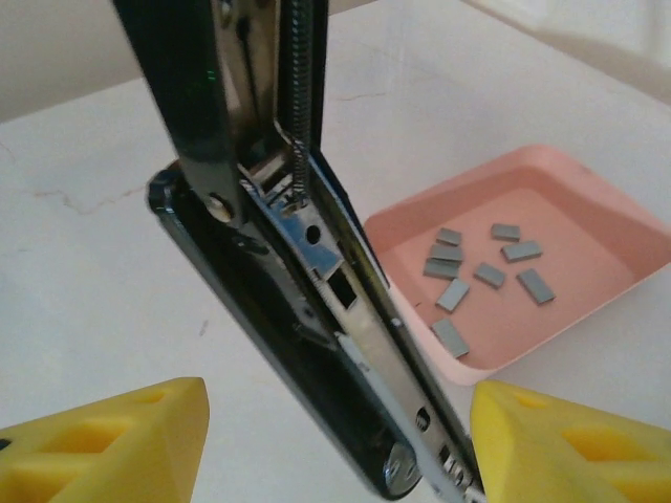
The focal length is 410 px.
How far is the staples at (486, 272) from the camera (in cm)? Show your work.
Actual size ~ 1.9 cm
Endpoints: (477, 268), (502, 281)
Apparent size = sqrt((502 - 477)**2 + (281 - 268)**2) = 28 px
Distance from the camera = focal length * actual size / apparent size = 410 * 1.9 / 28 = 27.8 cm
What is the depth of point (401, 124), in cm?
41.9
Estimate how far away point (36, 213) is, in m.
0.372
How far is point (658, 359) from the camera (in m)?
0.259
